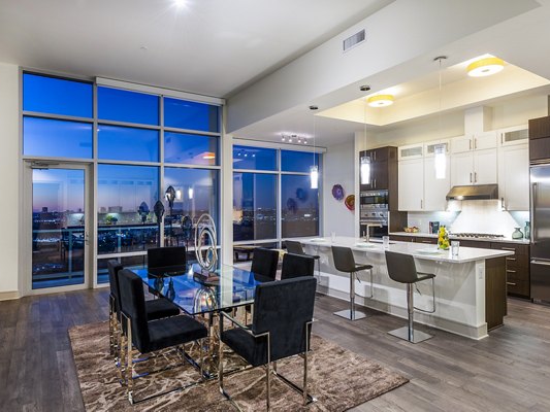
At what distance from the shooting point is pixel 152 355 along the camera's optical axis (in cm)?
344

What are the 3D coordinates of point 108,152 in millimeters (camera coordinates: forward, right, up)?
(6341, -2973, 952)

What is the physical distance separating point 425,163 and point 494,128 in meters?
1.28

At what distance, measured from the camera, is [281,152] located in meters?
9.10

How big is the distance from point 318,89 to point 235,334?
11.6ft

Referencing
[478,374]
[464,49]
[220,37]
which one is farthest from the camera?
[220,37]

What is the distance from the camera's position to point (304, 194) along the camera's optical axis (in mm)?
9575

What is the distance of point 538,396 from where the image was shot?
264 cm

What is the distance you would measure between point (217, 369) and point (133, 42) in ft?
13.9

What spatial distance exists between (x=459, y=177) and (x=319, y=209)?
4.08 m

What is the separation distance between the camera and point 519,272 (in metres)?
5.24

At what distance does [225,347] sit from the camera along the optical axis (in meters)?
3.66

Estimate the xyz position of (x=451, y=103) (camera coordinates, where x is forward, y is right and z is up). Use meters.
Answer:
(6.12, 3.06, 1.78)

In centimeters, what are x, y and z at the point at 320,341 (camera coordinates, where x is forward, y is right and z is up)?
(372, 48, -143)

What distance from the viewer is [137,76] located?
605cm

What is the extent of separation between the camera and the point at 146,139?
6.69 m

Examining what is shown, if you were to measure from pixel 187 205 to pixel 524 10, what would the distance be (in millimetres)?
5941

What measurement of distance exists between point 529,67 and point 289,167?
19.1 ft

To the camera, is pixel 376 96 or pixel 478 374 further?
pixel 376 96

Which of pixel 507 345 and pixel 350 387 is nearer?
pixel 350 387

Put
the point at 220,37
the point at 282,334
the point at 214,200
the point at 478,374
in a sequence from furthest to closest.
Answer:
the point at 214,200, the point at 220,37, the point at 478,374, the point at 282,334

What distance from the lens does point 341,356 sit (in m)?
3.34

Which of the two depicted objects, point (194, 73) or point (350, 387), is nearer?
point (350, 387)
